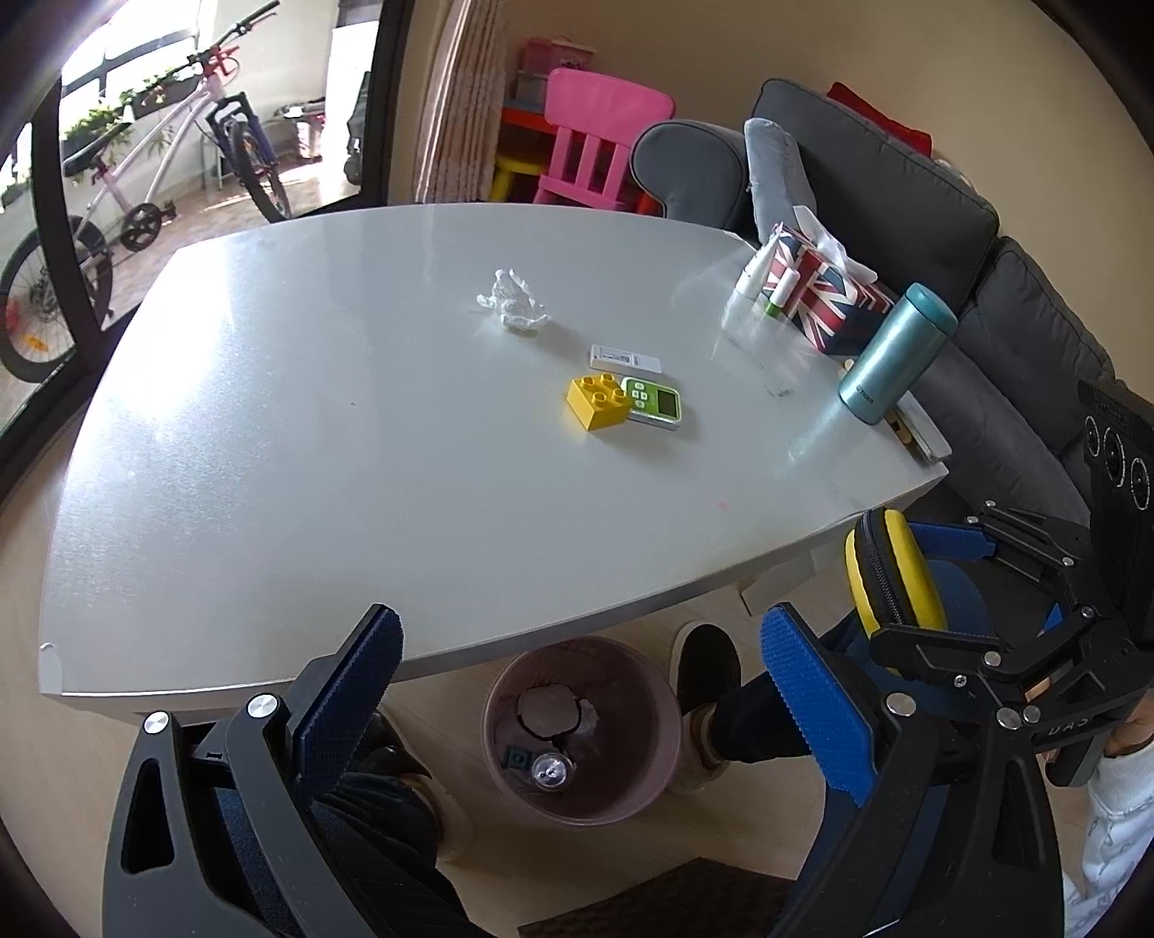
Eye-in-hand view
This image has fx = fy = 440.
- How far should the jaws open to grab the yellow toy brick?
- 0.037 metres
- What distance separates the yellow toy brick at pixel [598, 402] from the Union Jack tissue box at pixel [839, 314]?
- 0.360 metres
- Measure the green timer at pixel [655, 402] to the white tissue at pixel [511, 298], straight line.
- 0.139 metres
